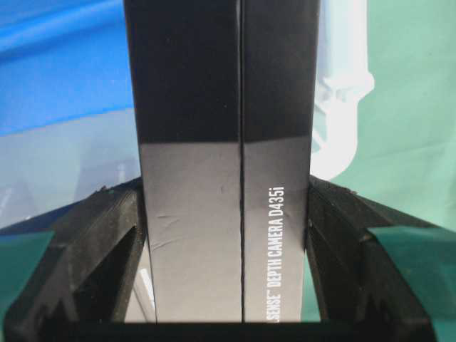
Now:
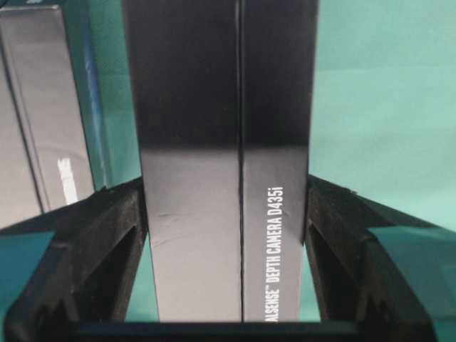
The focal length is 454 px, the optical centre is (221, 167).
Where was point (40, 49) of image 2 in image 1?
hidden
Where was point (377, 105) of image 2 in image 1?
hidden
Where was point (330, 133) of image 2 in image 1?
hidden
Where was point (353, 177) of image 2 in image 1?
hidden
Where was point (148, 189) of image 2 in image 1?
moved
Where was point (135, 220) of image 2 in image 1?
on the gripper
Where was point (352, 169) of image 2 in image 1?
hidden
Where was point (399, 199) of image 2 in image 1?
hidden
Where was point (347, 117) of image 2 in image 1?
hidden
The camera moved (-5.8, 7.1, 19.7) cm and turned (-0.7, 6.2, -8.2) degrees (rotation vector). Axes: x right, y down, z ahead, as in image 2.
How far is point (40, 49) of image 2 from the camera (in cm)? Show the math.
In image 1: hidden, so can't triangulate
Estimated depth ~ 16.0 cm
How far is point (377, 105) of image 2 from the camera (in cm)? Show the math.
In image 1: hidden, so can't triangulate
Estimated depth ~ 30.7 cm
